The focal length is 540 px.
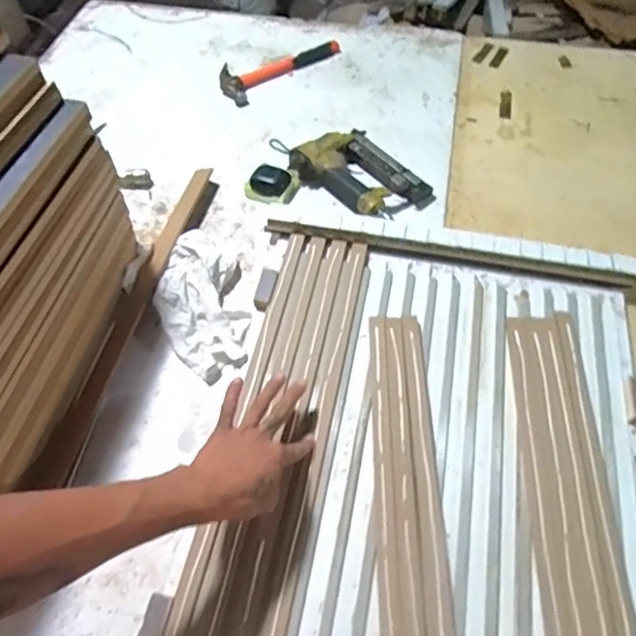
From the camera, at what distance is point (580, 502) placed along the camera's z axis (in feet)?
1.84

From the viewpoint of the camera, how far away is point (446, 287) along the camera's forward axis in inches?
28.60

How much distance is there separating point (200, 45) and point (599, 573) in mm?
1070

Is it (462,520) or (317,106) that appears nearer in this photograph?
(462,520)

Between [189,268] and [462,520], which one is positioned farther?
[189,268]

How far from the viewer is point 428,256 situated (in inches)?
29.59

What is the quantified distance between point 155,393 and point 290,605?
11.55 inches

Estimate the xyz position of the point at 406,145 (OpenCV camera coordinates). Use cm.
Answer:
(14.9, -29.0, 90.3)

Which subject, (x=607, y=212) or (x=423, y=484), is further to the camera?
(x=607, y=212)

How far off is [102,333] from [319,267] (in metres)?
0.29

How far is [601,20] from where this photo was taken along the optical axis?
173.0 cm

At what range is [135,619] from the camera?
53.4 cm

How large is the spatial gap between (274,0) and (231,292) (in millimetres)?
1921

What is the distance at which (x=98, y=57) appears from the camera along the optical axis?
1.01m

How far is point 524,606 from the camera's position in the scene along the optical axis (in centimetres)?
51.8

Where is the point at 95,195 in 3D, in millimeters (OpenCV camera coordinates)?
(-257, -141, 623)

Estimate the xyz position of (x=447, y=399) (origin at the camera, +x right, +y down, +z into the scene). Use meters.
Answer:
(0.153, 0.096, 0.637)

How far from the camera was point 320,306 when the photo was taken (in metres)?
0.70

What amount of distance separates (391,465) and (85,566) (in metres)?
0.31

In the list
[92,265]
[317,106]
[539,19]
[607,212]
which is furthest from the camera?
[539,19]

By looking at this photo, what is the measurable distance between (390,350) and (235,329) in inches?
7.89

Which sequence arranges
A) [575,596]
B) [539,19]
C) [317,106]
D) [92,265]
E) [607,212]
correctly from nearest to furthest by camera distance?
1. [575,596]
2. [92,265]
3. [607,212]
4. [317,106]
5. [539,19]

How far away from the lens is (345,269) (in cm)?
73.9
